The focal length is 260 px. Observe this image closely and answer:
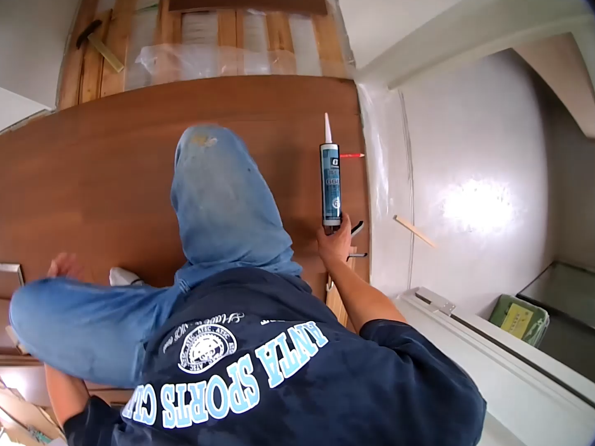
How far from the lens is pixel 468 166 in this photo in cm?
98.0

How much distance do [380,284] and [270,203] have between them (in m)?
0.58

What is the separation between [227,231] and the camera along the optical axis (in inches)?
19.06

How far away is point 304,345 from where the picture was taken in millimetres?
238

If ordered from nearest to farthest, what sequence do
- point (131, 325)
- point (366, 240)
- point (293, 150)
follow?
point (131, 325) < point (293, 150) < point (366, 240)

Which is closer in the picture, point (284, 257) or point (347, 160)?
point (284, 257)

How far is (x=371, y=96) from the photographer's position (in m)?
0.78

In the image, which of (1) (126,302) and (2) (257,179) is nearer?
(1) (126,302)

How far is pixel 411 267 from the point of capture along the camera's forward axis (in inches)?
36.67

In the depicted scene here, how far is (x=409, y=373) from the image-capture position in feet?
0.61

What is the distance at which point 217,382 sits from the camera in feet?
0.72

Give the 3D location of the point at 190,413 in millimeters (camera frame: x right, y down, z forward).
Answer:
(-97, 186, 182)

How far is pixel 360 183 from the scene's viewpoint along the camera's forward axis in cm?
79.6

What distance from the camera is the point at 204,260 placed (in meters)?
0.52

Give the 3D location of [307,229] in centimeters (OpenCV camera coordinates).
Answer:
(3.1, 1.9, 76.4)

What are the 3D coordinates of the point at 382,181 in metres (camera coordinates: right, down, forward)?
(0.282, -0.137, 0.808)

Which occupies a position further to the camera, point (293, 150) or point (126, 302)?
point (293, 150)

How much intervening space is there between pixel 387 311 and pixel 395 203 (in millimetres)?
494

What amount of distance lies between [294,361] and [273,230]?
321 millimetres

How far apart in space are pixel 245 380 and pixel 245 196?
34.4 cm

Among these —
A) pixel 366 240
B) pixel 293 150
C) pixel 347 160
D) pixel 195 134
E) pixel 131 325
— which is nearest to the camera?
pixel 131 325

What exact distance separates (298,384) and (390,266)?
0.78m

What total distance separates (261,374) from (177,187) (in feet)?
1.39
